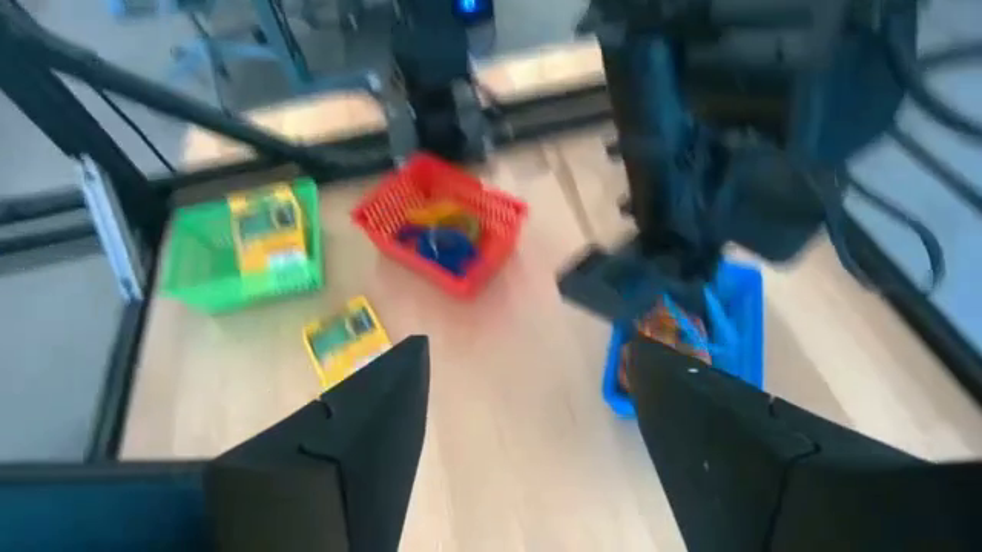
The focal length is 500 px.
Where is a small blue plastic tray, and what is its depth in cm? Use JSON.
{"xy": [734, 296], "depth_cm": 44.9}
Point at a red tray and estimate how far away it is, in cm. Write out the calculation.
Location: (427, 181)
Edges: (381, 184), (505, 259)
Apparent size = sqrt((505 - 381)**2 + (259 - 184)**2) = 145 px
True size ~ 15.8 cm
Depth = focal length * true size / apparent size = 500 * 15.8 / 145 = 54.5 cm
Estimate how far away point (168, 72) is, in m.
2.197
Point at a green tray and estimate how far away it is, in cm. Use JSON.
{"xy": [206, 284], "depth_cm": 47.9}
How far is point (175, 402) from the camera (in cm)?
46.4
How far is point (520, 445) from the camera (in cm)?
41.3
